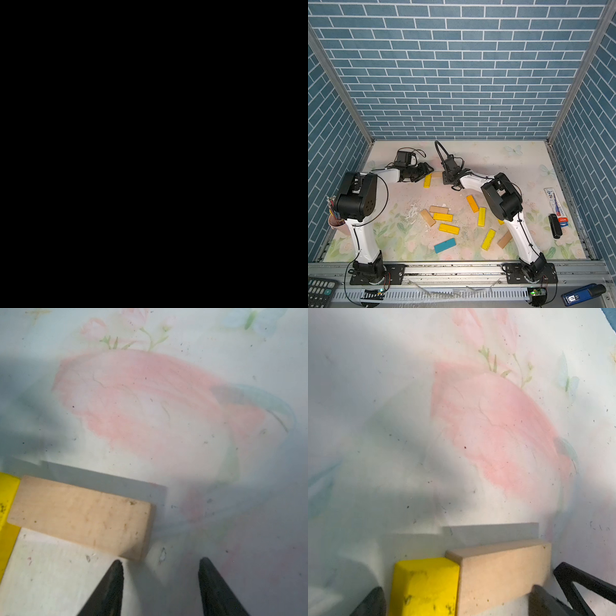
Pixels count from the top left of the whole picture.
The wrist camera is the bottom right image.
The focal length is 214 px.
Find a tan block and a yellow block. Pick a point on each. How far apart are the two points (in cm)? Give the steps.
Tan block: pixel (502, 574), depth: about 12.9 cm
Yellow block: pixel (423, 601), depth: about 9.7 cm
Offset across the image: about 4.3 cm
Depth offset = 12.9 - 9.7 = 3.2 cm
Total distance = sqrt(offset across the image^2 + depth offset^2) = sqrt(4.3^2 + 3.2^2) = 5.4 cm
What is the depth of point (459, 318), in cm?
12.6
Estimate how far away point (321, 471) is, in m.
0.083
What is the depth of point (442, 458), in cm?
11.7
